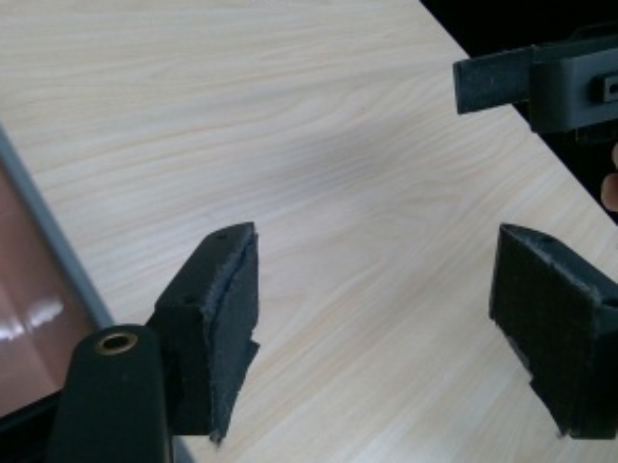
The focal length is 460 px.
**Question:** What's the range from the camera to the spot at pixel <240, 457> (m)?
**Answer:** Its depth is about 0.222 m.

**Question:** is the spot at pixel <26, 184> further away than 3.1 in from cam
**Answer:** Yes.

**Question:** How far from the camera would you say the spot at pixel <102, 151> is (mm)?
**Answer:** 275 mm or so.

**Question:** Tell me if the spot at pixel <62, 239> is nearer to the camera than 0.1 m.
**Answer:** No.

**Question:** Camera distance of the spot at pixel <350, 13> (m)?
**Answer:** It's roughly 0.483 m from the lens.

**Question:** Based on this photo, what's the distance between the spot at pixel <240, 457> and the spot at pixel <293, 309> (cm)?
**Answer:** I'd say 8.5 cm.

